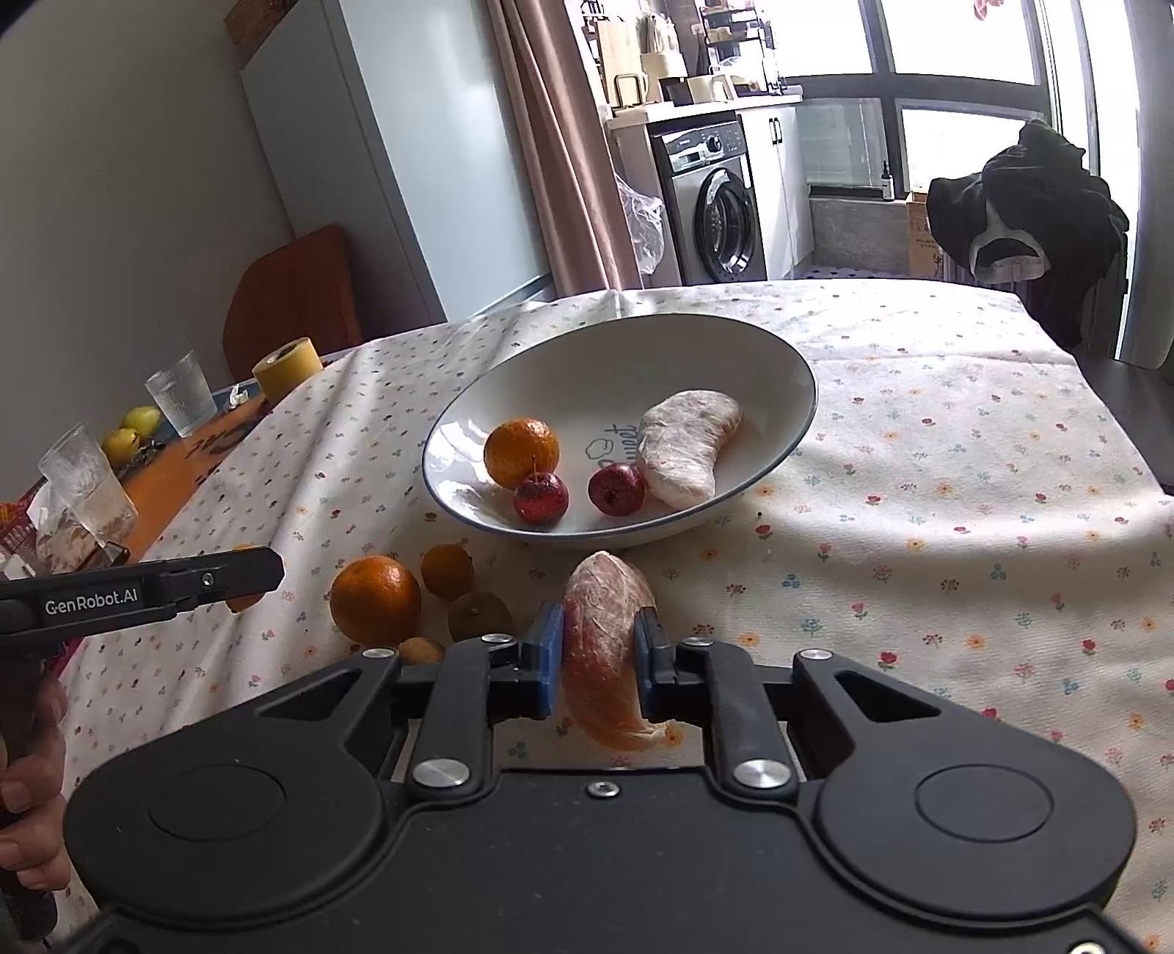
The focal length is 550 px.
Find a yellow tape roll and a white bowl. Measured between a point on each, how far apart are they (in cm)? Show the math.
Yellow tape roll: pixel (295, 362), depth ≈ 53.4 cm
White bowl: pixel (588, 382), depth ≈ 34.9 cm
Offset across the image ≈ 34.2 cm
Depth offset = 53.4 - 34.9 = 18.5 cm
Total distance = √(offset across the image² + depth offset²) = √(34.2² + 18.5²) = 38.9 cm
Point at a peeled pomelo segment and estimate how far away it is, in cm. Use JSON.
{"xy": [605, 594], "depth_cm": 13.4}
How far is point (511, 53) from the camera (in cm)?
92.8
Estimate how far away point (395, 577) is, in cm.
22.2
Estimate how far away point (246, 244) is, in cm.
108.7
